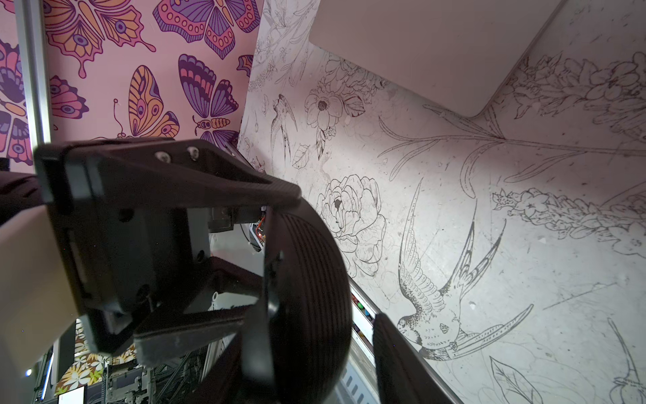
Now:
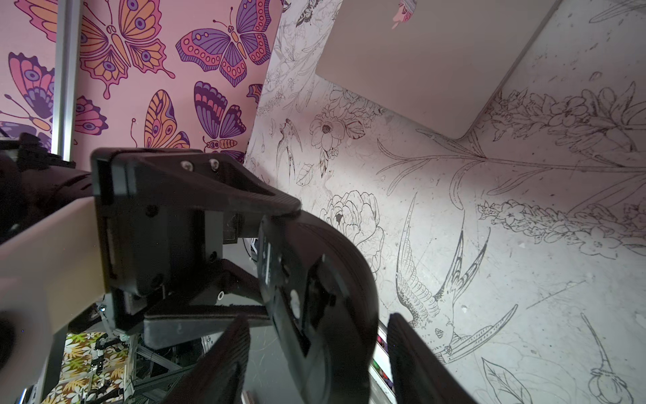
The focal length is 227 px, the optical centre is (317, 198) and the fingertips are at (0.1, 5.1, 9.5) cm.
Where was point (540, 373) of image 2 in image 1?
[555, 377]
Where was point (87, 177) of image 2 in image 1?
[29, 181]
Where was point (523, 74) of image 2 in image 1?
[557, 34]
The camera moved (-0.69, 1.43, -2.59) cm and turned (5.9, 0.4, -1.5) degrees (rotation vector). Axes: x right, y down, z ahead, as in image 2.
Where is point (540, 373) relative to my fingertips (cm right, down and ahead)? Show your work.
Same point in image 1: (555, 377)
Lens distortion: small
With the camera's turn undone = (555, 377) rotated by (-5.9, -0.4, 1.5) degrees = (569, 424)
Parallax in y = 424 - 373 = 51 px
Pixels from centre = 424 - 198 = 226 px
Depth = (focal length × move down - pixels from centre × move ahead) / parallax = (227 × 1.43 - 226 × (-2.59)) / 51 = (324.61 - (-585.34)) / 51 = 909.95 / 51 = 17.8 cm
Right of the camera ≈ 17.5 cm
Down from the camera ≈ 12.8 cm
From the fingertips = (right, down, depth) - fingertips = (17.5, 12.8, 17.8) - (0.1, 5.1, 9.5) = (17.4, 7.7, 8.3) cm
Would closing now pinch that exact spot? no
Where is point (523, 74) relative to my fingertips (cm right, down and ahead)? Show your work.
Same point in image 1: (557, 34)
Lens distortion: small, but non-square pixels can throw off triangulation
Depth by eye ≈ 20.5 cm
Right of the camera ≈ 18.7 cm
Down from the camera ≈ -10.4 cm
From the fingertips = (right, down, depth) - fingertips = (18.7, -10.4, 20.5) - (0.1, 5.1, 9.5) = (18.6, -15.5, 11.0) cm
Would closing now pinch that exact spot? no
